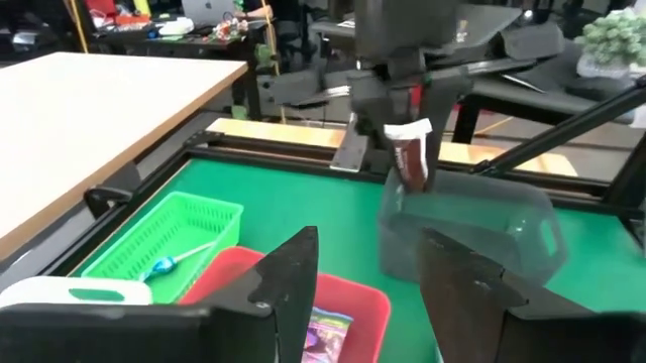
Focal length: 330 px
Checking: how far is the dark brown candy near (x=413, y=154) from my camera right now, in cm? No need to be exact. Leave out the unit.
22
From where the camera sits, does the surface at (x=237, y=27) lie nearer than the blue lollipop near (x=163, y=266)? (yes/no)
no
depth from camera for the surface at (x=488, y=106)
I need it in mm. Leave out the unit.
756
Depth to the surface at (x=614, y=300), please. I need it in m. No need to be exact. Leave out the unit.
0.37
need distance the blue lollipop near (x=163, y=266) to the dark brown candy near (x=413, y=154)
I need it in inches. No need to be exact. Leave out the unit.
13
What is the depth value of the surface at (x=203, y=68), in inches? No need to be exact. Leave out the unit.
40
